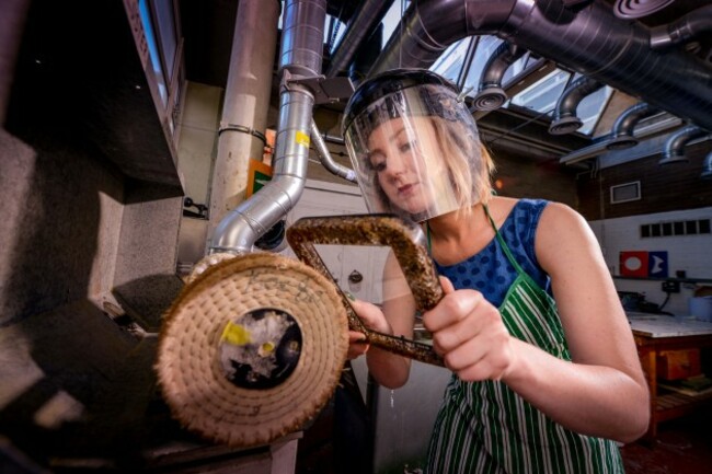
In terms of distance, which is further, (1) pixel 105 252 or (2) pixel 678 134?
(2) pixel 678 134

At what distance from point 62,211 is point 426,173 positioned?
1398 mm

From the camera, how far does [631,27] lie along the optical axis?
3.04 meters

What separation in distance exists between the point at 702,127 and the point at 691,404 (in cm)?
431

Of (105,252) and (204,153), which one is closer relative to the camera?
(105,252)

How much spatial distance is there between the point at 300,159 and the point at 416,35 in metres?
1.70

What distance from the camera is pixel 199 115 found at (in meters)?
4.79

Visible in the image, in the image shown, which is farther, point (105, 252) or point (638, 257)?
point (638, 257)

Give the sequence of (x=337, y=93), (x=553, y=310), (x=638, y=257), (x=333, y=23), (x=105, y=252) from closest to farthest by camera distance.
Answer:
(x=553, y=310) → (x=105, y=252) → (x=337, y=93) → (x=333, y=23) → (x=638, y=257)

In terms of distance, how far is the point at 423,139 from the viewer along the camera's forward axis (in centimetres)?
113

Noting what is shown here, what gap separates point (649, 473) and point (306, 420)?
409cm

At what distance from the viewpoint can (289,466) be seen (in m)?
0.93

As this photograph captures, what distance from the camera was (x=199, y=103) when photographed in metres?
4.82

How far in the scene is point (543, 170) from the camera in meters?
8.37

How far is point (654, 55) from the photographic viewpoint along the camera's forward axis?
10.5 ft

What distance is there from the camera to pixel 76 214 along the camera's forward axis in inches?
45.9

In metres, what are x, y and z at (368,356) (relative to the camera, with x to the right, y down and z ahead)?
(0.05, 0.49, 1.17)

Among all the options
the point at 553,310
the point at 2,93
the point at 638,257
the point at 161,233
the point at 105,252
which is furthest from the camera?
the point at 638,257

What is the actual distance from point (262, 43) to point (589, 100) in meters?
9.05

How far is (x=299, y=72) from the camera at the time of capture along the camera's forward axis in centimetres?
258

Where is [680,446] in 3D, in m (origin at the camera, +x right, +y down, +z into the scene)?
(3.68, 2.37, 3.21)

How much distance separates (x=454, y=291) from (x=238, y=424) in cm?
48

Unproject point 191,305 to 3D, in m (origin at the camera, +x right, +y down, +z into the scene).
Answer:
(-0.29, 0.12, 0.50)
